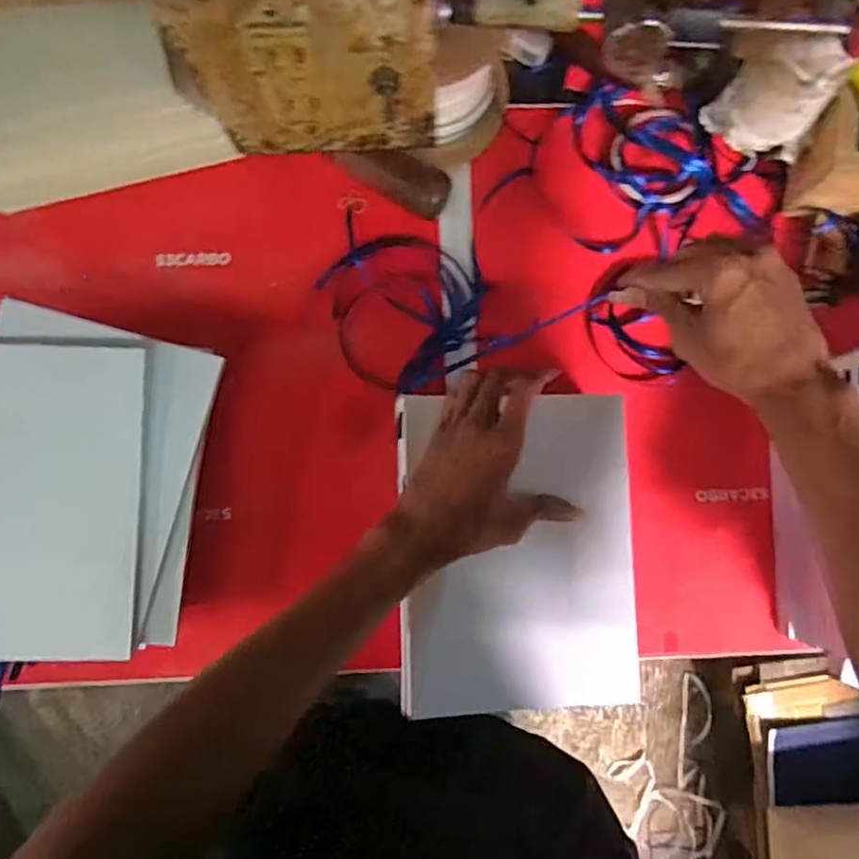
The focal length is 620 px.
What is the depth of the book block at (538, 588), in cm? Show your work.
Edge pixels: (540, 396), (538, 713)
True size ≈ 23.2 cm
Size in pixels = √((540 - 538)² + (713 - 396)²) = 317 px
Distance = focal length · true size / size in pixels = 620 · 23.2 / 317 = 45.4 cm
